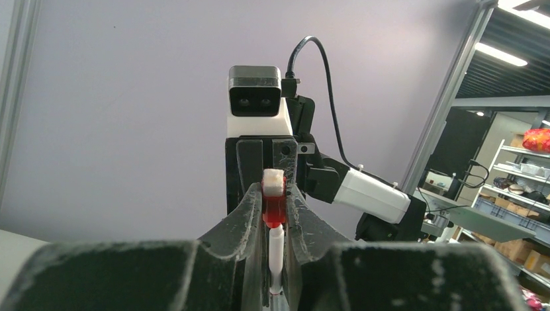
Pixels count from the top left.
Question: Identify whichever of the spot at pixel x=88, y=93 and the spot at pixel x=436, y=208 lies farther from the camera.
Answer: the spot at pixel x=436, y=208

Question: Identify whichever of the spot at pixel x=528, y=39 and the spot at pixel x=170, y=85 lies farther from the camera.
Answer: the spot at pixel x=528, y=39

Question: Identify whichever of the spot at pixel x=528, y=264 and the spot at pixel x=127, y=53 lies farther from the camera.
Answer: the spot at pixel x=528, y=264

